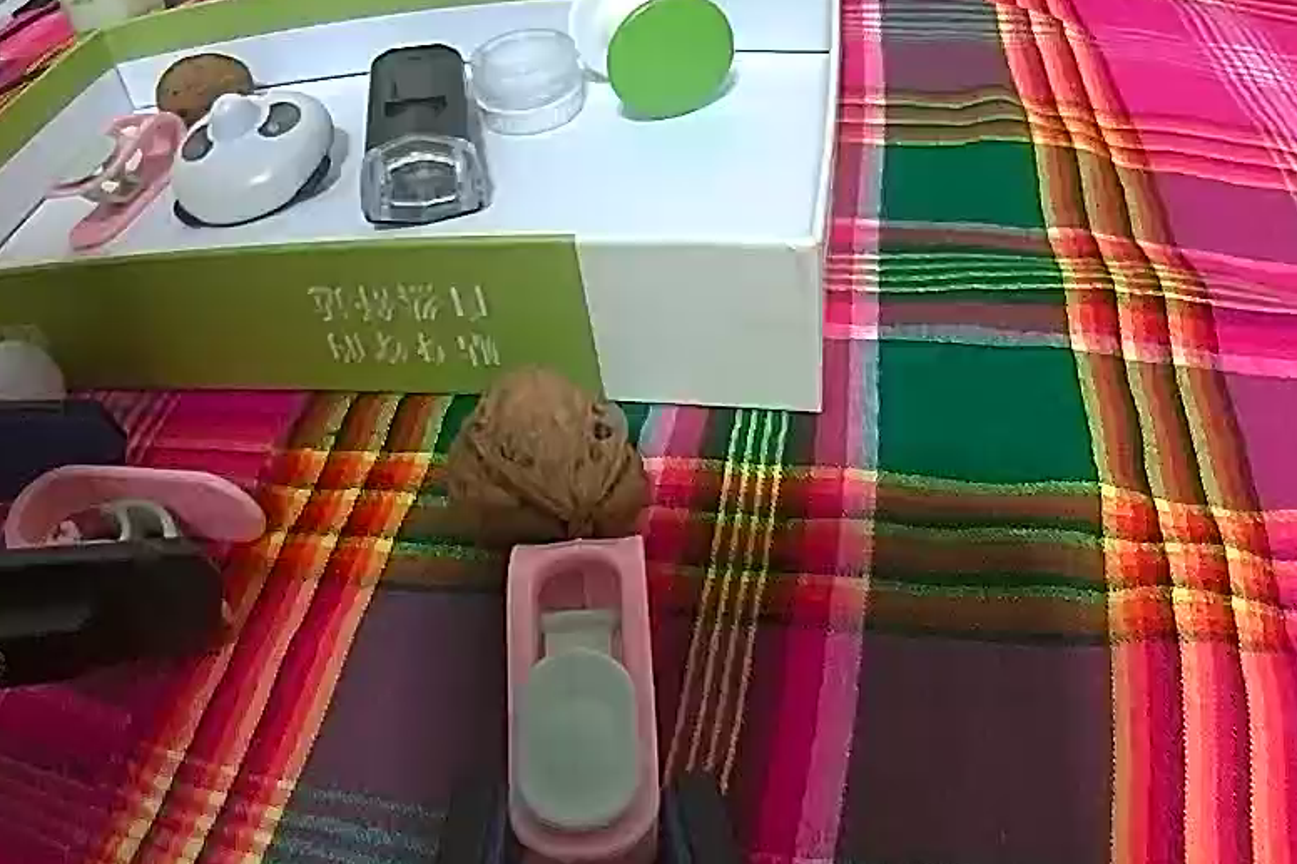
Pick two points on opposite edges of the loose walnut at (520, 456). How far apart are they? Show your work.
Real span ≈ 2.7 cm
Edge pixels: (443, 463), (635, 447)
Span in pixels = √((635 - 443)² + (463 - 447)²) = 193 px
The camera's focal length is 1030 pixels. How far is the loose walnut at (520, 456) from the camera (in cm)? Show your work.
Distance from the camera = focal length · real span / span in pixels = 1030 · 2.7 / 193 = 14.4 cm
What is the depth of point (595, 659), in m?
0.121
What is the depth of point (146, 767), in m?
0.147
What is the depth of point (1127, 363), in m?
0.165
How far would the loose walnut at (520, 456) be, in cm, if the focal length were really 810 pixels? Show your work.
Distance from the camera = focal length · real span / span in pixels = 810 · 2.7 / 193 = 11.3 cm
